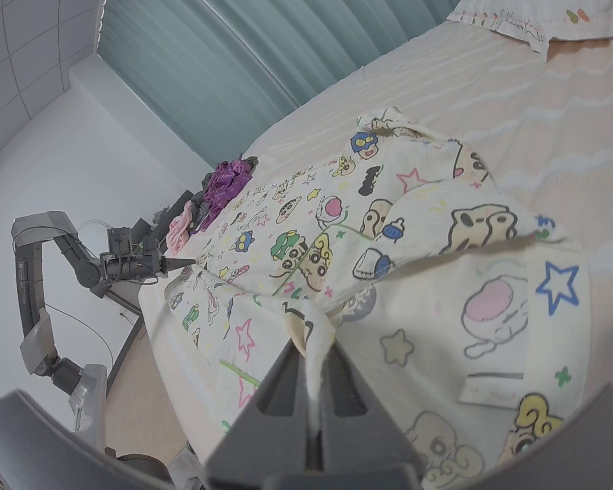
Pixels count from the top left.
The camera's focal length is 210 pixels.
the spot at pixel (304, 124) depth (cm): 72.1
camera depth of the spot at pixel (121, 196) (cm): 200.1
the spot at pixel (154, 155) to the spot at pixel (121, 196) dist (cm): 64.0
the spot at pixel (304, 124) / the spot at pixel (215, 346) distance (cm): 76.4
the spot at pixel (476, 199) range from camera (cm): 10.8
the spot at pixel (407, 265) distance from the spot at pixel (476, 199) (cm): 6.2
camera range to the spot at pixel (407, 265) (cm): 13.5
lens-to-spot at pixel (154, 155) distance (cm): 213.2
